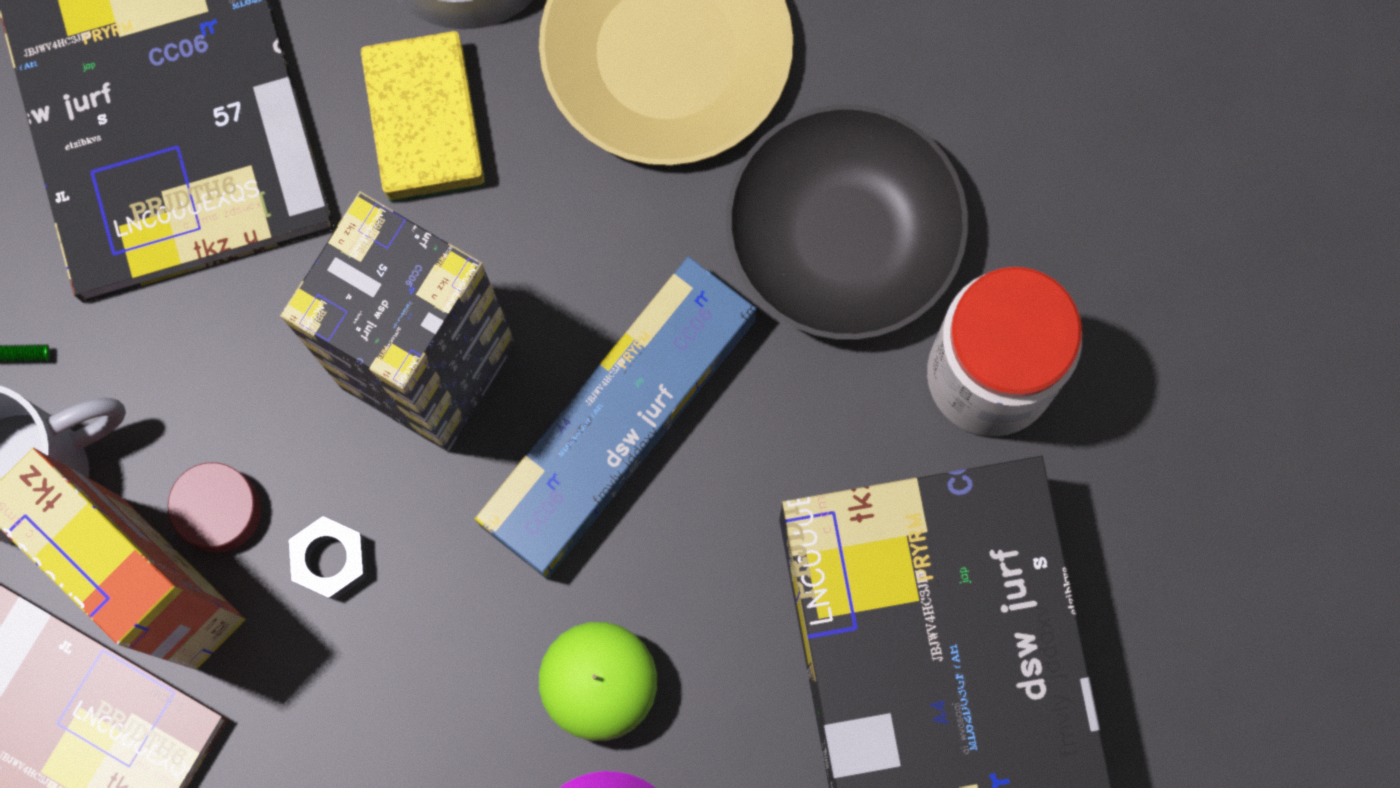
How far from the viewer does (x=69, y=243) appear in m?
1.385

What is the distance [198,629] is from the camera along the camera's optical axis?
1295 millimetres

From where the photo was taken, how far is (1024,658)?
1.285 metres

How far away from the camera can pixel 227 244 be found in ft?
4.540

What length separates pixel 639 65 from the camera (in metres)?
1.419

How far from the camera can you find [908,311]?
1371 mm

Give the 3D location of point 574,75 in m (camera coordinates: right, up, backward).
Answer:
(-0.072, 0.183, -1.410)

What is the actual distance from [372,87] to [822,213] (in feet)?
0.872

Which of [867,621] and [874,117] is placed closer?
[867,621]

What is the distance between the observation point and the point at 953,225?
138.0cm

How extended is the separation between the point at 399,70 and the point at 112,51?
0.166m

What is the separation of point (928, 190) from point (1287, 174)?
0.683 ft

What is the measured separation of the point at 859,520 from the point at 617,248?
22.6cm

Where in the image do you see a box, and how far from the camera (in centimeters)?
(617, 417), 135.0 centimeters

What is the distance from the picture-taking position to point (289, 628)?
1.367m

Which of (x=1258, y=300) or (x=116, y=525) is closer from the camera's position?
(x=116, y=525)

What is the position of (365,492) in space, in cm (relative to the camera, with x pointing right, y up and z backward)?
(-18.8, -5.5, -138.0)

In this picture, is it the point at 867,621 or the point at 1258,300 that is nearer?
the point at 867,621
